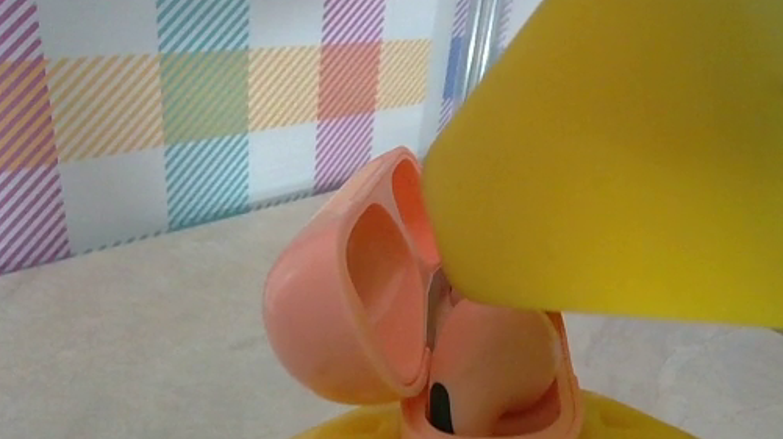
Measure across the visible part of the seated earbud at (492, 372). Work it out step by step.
Real size ≈ 1.4 cm
Endpoints: (432, 363), (553, 382)
Size in the image = √((553 - 432)² + (382 - 363)²) = 122 px
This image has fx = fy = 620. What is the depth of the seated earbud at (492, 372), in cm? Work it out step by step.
Depth = focal length × real size / size in the image = 620 × 1.4 / 122 = 7.1 cm
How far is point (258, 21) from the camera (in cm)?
60.4
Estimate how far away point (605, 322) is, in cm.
58.5
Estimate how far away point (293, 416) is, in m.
0.413
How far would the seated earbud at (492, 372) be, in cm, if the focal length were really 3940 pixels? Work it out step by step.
Depth = focal length × real size / size in the image = 3940 × 1.4 / 122 = 45.2 cm
